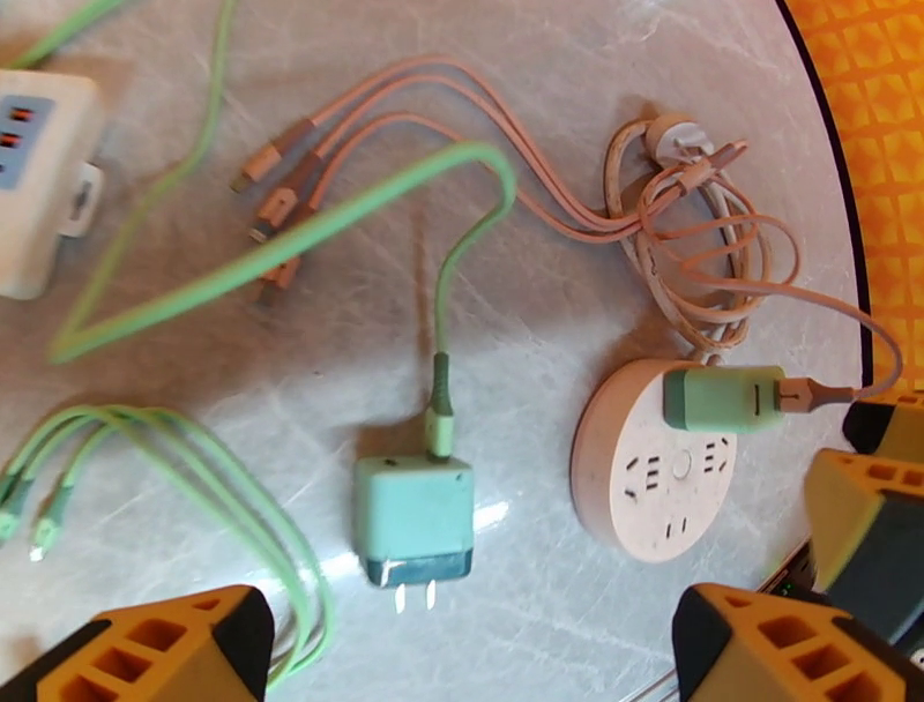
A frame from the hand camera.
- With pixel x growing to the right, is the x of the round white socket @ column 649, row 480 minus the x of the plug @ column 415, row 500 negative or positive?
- Positive
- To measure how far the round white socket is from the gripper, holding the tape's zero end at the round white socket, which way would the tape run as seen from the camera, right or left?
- Left
